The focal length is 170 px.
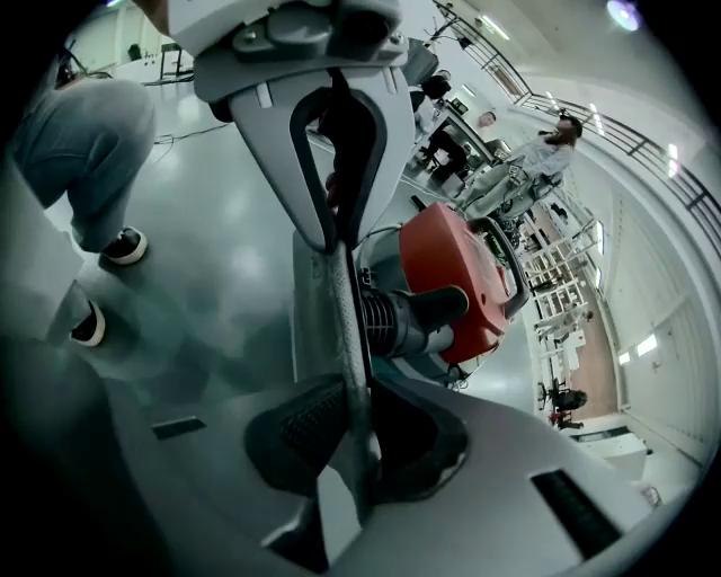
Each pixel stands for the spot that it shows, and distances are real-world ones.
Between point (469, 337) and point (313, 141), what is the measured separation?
1316mm

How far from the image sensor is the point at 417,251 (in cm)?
16.6

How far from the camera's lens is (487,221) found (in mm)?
195

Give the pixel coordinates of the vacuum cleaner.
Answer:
(462,283)

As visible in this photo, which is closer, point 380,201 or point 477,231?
point 380,201

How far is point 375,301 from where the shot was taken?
0.133 meters

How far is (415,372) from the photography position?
6.91 inches

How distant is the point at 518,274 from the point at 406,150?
0.189 meters

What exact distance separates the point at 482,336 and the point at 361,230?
148mm

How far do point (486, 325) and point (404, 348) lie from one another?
8.1 centimetres

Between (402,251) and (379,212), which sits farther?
(402,251)

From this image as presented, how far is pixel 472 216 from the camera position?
1.420m

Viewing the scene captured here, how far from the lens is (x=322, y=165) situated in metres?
0.813

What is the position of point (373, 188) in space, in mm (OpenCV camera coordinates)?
(6, -62, 94)

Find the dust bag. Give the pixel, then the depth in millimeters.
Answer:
[338,305], 102 millimeters

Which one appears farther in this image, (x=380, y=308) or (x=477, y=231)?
(x=477, y=231)

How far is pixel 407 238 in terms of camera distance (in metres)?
0.180

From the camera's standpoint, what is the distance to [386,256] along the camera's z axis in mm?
205

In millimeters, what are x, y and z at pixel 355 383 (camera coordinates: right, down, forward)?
(-5, 56, 95)
